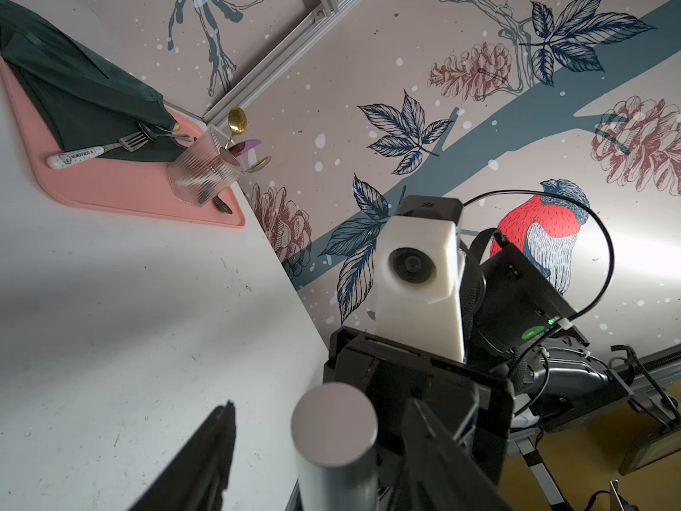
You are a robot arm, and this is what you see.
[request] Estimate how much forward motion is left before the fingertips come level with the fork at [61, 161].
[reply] About 0.286 metres.
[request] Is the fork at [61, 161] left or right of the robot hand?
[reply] Should be left.
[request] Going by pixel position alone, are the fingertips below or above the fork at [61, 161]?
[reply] In the photo, the fingertips are below the fork at [61, 161].
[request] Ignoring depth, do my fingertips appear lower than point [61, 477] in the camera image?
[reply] No.
